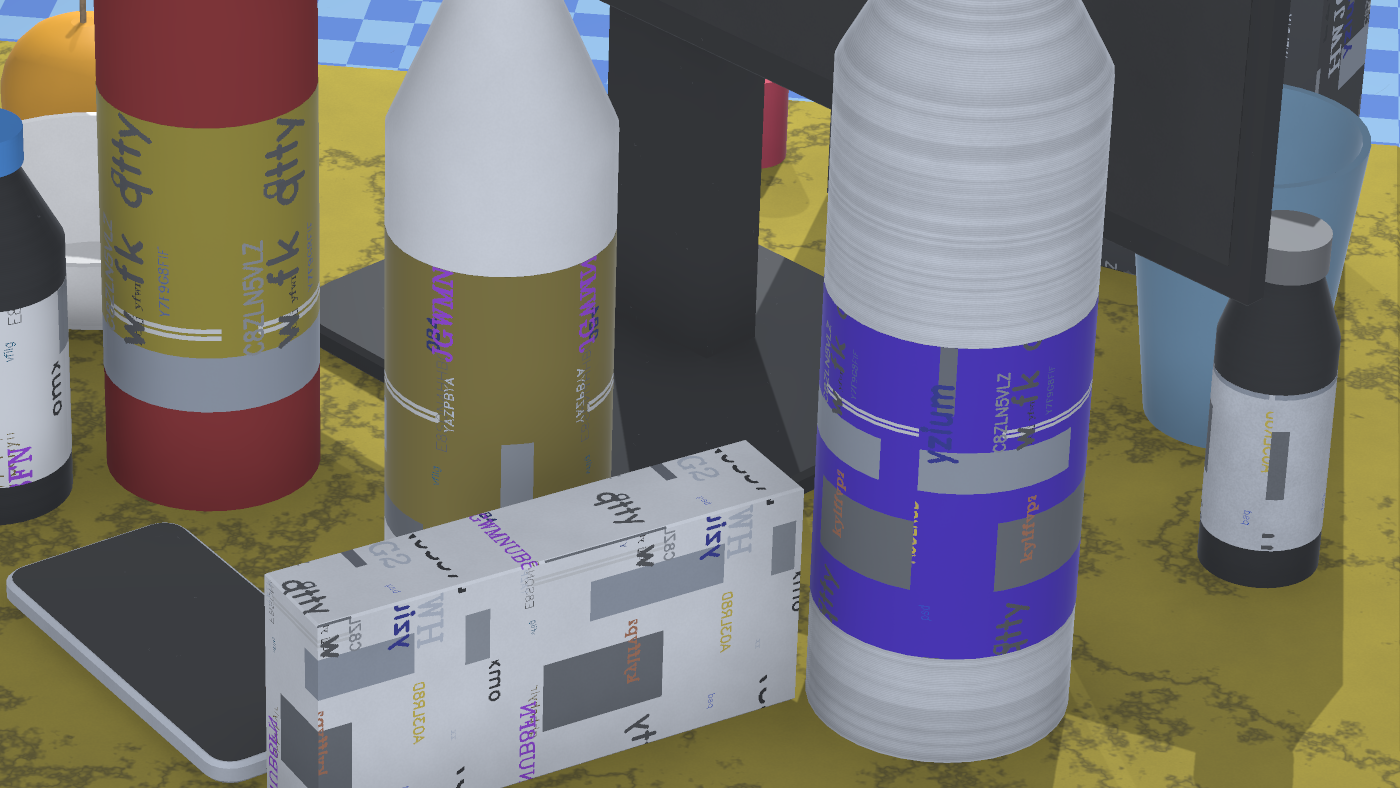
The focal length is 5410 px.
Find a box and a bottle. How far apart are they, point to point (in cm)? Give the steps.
Box: at (538, 630), depth ≈ 172.7 cm
Bottle: at (1272, 416), depth ≈ 183.8 cm
Offset in the image plane ≈ 25.5 cm
Depth offset = 183.8 − 172.7 = 11.1 cm
Total distance = √(offset in the image plane² + depth offset²) = √(25.5² + 11.1²) = 27.8 cm
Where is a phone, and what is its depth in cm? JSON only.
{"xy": [163, 638], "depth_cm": 180.7}
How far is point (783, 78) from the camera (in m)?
1.884
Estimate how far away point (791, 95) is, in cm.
368.7
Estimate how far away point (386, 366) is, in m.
1.786
